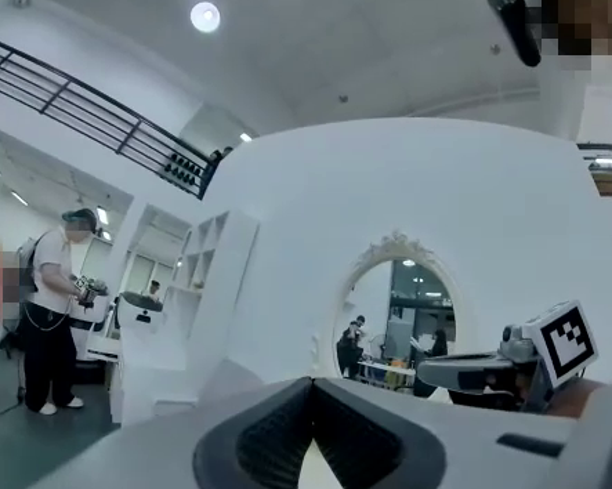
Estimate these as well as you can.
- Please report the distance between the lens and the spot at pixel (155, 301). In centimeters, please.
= 201.8
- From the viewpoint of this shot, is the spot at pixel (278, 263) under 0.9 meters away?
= no
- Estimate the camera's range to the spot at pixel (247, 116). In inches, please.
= 165.4
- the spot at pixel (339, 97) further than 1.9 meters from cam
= yes
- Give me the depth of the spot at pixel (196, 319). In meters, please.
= 1.137
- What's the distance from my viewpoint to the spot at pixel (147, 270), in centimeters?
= 604.4
